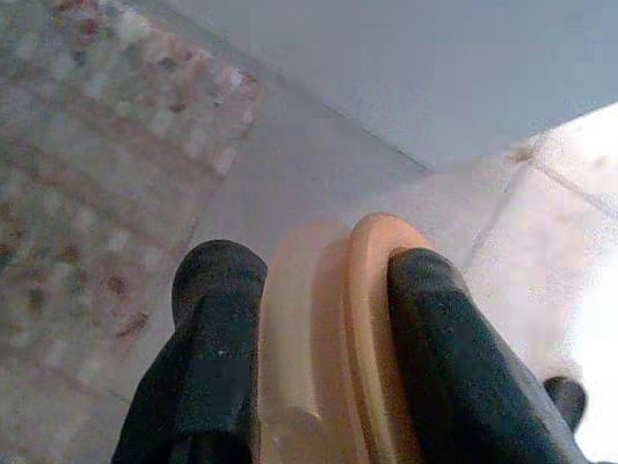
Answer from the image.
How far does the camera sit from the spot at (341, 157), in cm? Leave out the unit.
67.9
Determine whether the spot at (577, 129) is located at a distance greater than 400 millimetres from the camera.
Yes.
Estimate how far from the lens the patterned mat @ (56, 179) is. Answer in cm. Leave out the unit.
65.1
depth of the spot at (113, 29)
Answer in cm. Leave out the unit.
65.9
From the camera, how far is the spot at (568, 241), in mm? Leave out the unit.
702
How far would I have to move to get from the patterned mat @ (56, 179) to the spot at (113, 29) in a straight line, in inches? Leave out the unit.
8.9
